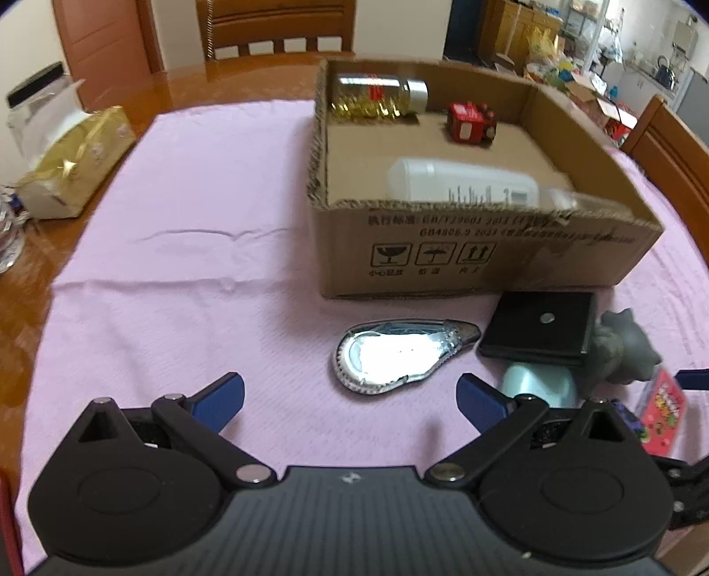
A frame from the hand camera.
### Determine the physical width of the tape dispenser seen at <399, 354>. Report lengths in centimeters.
3.6cm

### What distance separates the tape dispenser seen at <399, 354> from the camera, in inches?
6.8in

